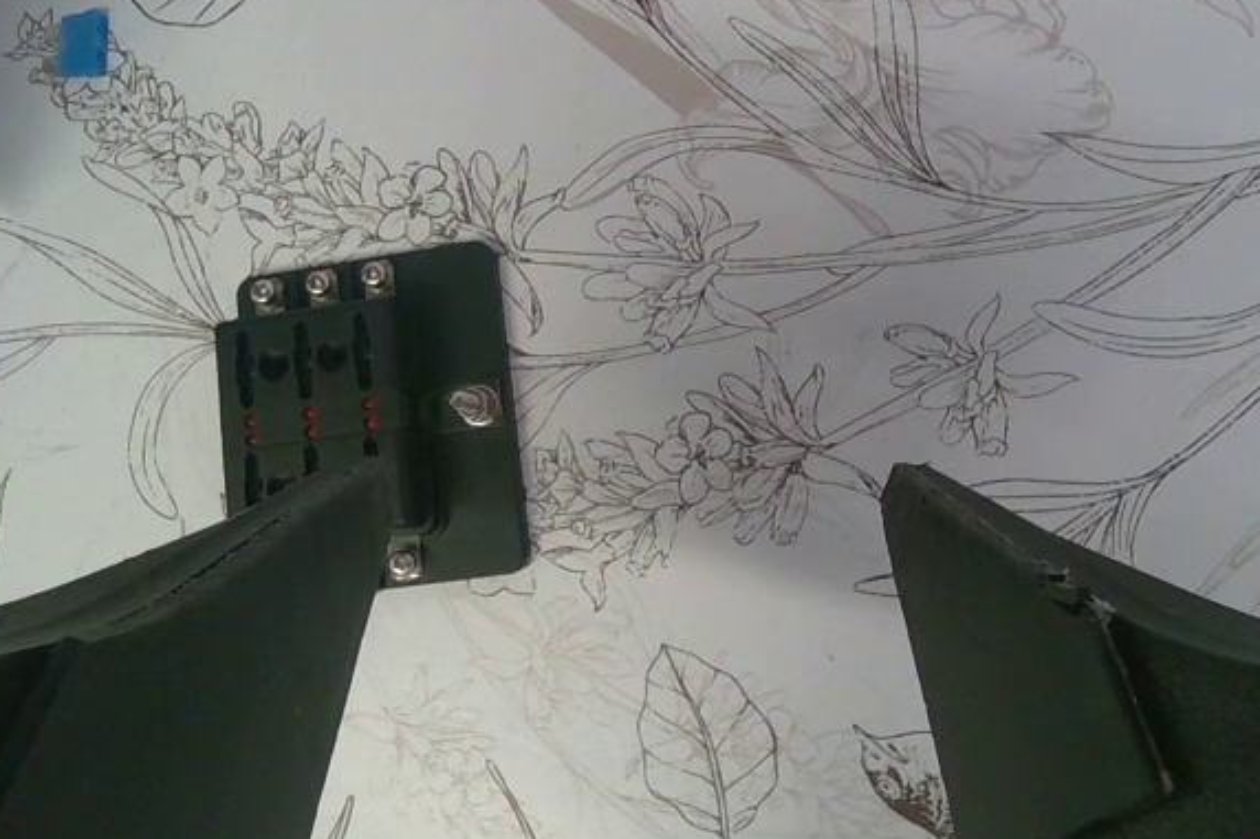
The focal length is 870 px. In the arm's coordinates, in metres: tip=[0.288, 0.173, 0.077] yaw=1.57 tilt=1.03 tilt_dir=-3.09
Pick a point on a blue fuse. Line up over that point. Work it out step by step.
Blue fuse: at (82, 58)
Where the gripper would land: (654, 490)
Gap right in the image ≈ -0.163 m
Gap up in the image ≈ 0.124 m
Image right, in the arm's axes = (cos(yaw), sin(yaw)) = (cos(1.57), sin(1.57)) = (0.001, 1.000)
Image up, in the arm's axes = (-sin(yaw), cos(yaw)) = (-1.000, 0.001)
Move = gap right × image right + gap up × image up = -0.163 × (0.001, 1.000) + 0.124 × (-1.000, 0.001) = (-0.124, -0.163) m
New position = tip + move = (0.288, 0.173) + (-0.124, -0.163) = (0.164, 0.010) m
Distance to move = √((-0.124)² + (-0.163)²) = 0.205 m
Lined up already (within 0.02 m)? 0.205 ≥ 0.02, so no
